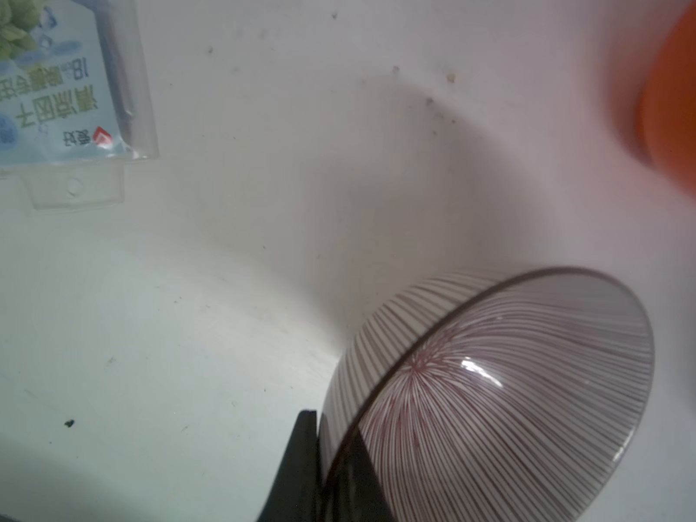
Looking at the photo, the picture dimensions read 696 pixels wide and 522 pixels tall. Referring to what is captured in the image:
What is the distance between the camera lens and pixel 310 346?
0.502 feet

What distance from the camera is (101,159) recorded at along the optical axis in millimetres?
130

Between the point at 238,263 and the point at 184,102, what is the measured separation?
0.074m

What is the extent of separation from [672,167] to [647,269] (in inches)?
2.32

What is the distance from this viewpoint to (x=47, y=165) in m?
0.128

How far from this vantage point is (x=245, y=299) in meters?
0.146

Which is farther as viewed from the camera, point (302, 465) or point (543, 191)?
point (543, 191)

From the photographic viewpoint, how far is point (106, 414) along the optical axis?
0.148m

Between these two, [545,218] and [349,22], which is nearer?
[349,22]

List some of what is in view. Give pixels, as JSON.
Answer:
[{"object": "carried striped bowl", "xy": [493, 393]}]

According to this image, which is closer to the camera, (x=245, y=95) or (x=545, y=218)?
(x=245, y=95)

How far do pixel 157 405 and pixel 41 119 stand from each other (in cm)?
14.1

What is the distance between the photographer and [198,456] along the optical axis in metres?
0.157

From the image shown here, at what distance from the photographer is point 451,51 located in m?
0.139

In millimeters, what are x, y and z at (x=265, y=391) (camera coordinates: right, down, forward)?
(-45, 65, 155)

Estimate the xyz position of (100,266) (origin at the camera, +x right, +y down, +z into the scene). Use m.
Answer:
(-0.123, 0.003, 0.137)

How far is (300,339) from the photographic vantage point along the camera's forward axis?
0.152m

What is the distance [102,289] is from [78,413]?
0.066 metres
